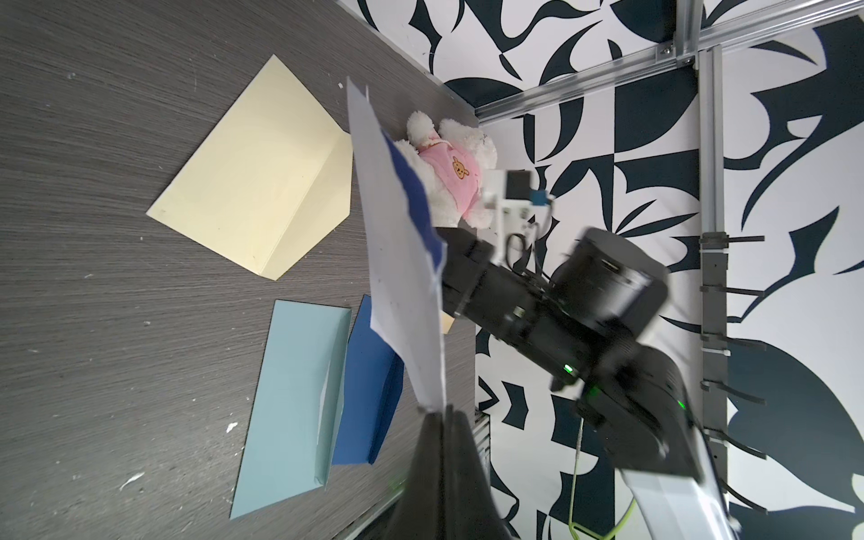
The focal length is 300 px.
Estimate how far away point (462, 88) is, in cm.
70.2
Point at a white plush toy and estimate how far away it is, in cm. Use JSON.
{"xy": [448, 162], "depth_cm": 52.1}
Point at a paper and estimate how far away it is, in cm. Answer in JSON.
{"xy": [256, 197], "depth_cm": 34.5}
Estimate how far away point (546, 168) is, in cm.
72.1
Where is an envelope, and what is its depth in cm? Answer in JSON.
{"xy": [355, 447], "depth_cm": 45.1}
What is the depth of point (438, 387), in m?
0.088
